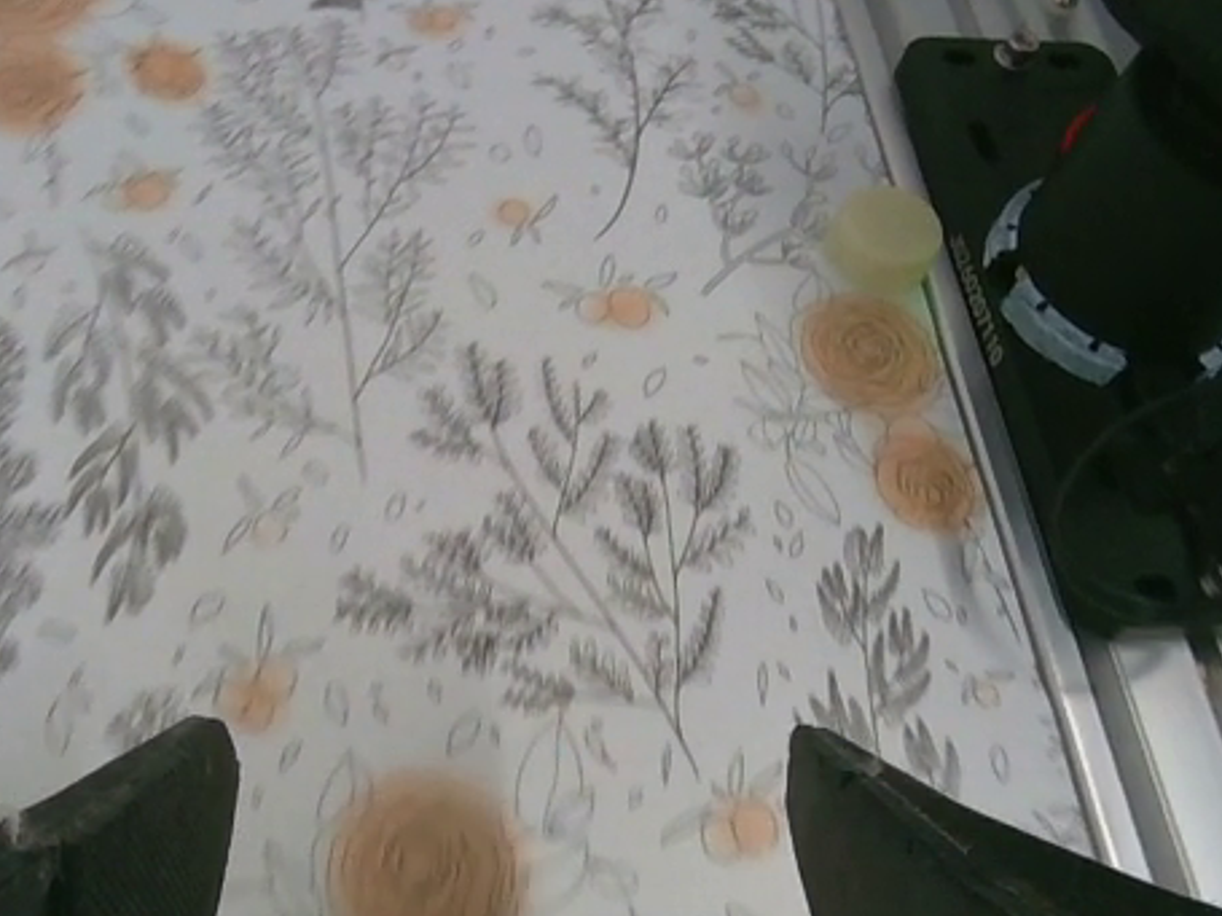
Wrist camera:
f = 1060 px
lens-to-pale cap at (x=887, y=235) distance: 28.5 centimetres
object width the pale cap at (x=887, y=235): 3.0 centimetres
